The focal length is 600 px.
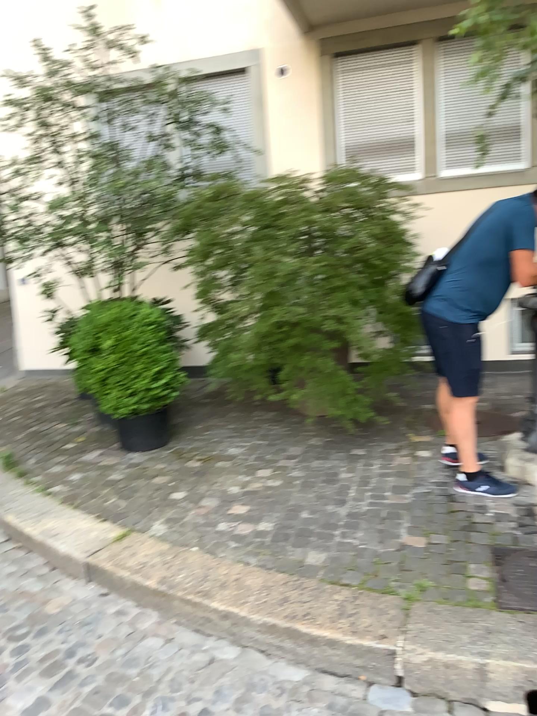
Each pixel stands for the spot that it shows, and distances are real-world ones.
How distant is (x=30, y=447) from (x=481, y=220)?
3579 mm

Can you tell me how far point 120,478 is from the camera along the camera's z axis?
377cm

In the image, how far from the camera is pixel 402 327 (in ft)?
13.5

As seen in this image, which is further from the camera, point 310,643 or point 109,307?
point 109,307

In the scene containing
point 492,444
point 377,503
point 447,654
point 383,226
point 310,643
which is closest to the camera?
point 447,654

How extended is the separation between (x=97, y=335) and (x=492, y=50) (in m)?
2.86

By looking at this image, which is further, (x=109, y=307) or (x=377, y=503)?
(x=109, y=307)

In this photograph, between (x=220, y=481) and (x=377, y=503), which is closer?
(x=377, y=503)

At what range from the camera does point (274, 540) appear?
9.41ft

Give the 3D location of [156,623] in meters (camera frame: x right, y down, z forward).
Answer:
(-0.47, 1.12, 2.51)

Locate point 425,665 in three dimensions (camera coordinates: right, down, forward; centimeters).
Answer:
(54, 108, 209)

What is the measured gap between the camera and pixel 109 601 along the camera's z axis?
2691mm

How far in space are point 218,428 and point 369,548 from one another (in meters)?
2.12

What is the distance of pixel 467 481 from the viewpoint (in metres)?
3.22

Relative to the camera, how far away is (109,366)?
4.02 meters

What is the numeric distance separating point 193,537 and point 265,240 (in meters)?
2.01

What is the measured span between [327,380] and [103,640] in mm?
2245

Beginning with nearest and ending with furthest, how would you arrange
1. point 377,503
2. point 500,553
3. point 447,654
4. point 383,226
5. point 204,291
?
point 447,654 < point 500,553 < point 377,503 < point 383,226 < point 204,291

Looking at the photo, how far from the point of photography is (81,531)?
3102 mm

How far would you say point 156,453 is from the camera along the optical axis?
13.7 feet

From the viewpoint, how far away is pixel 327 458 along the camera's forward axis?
152 inches

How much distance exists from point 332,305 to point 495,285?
127 centimetres

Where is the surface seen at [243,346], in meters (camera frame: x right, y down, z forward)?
(-0.19, -0.07, 4.29)
